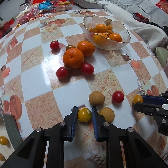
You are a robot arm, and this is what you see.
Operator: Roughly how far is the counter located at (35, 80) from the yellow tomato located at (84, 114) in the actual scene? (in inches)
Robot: 4.5
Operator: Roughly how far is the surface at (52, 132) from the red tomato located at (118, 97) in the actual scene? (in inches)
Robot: 4.3
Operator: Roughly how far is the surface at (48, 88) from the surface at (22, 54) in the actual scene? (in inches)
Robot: 5.2
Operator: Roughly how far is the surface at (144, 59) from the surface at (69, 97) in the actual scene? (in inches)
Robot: 9.7
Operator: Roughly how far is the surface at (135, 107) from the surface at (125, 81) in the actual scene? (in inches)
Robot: 2.4
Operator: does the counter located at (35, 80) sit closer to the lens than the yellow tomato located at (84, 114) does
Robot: No
